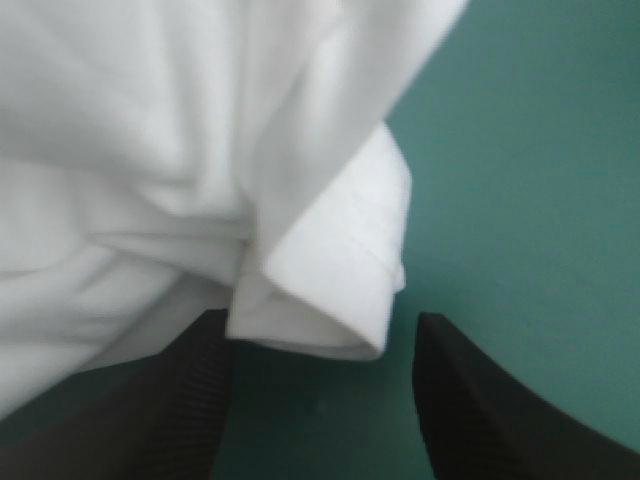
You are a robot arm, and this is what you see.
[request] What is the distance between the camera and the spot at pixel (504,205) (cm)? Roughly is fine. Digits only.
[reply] 14
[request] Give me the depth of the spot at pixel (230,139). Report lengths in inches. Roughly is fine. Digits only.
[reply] 3
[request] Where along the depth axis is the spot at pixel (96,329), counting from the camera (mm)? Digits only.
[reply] 113
